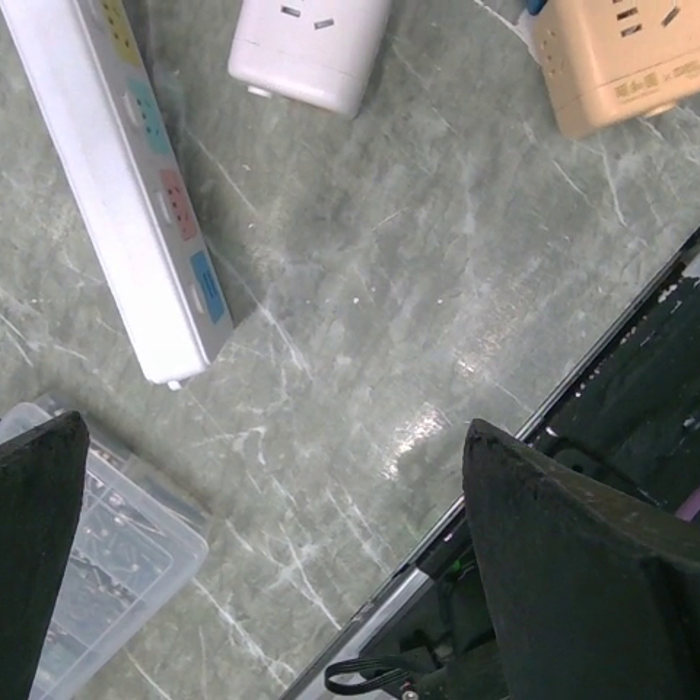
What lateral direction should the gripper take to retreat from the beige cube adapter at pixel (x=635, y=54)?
Left.
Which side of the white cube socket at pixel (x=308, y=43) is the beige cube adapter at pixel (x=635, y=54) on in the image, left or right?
Right.
